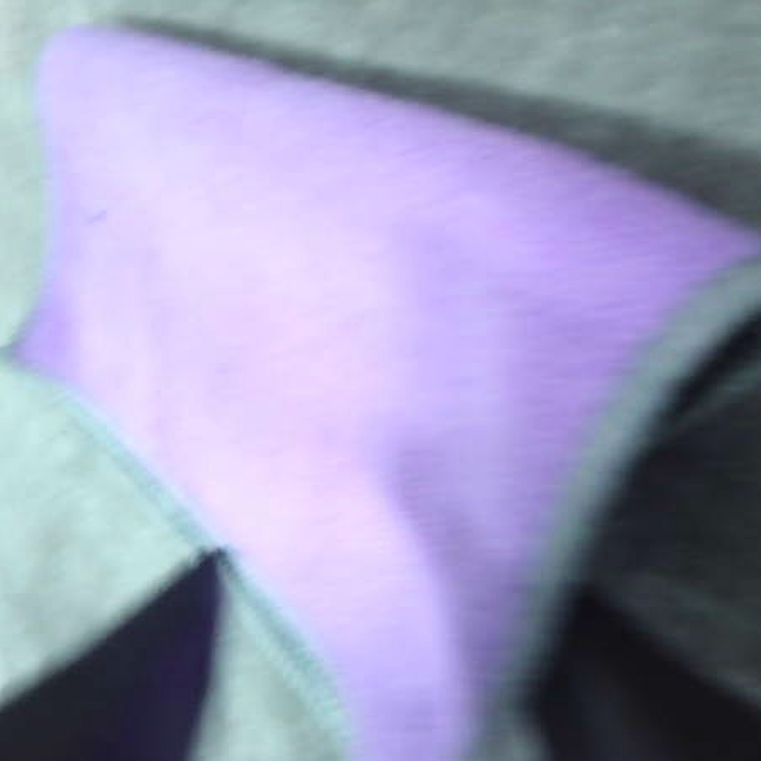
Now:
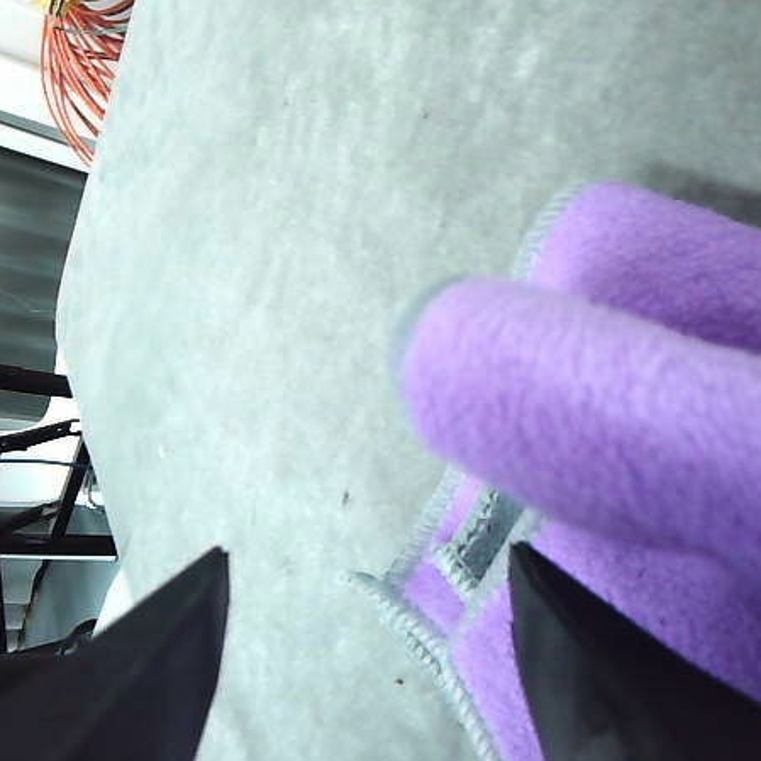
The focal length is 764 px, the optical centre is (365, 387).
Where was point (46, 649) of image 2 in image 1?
out of view
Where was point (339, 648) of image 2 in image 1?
[24, 440]
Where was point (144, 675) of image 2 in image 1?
on the gripper
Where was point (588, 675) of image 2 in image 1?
on the gripper
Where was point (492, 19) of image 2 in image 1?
out of view
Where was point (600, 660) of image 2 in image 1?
on the gripper
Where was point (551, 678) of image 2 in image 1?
on the gripper
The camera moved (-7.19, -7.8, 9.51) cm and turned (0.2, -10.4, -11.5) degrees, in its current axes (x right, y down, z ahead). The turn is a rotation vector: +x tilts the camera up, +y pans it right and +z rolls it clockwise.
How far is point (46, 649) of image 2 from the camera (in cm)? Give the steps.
Same point in image 1: out of view, so can't triangulate
Depth by eye: about 43.7 cm
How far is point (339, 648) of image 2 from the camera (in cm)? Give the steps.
Same point in image 1: (24, 440)
Lens distortion: small
Corrected for the turn = (24, 440) rotated by (-0.2, 10.4, 11.5) degrees = (175, 388)
Disparity in y = 388 - 648 = -260 px
Pixels from centre = 388 - 387 = 1 px
Depth = (focal length * move down - pixels from centre * move ahead) / disparity = (764 * (-7.8) - 1 * 9.51) / (-260) = (-5959.2 - 9.51) / (-260) = -5968.71 / (-260) = 23.0 cm
